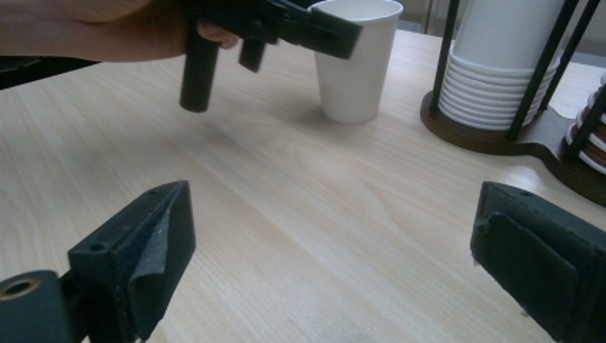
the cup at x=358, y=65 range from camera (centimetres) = 24
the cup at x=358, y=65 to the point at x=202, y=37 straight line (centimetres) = 12
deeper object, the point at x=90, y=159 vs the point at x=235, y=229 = point at x=90, y=159
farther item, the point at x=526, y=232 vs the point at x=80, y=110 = point at x=80, y=110
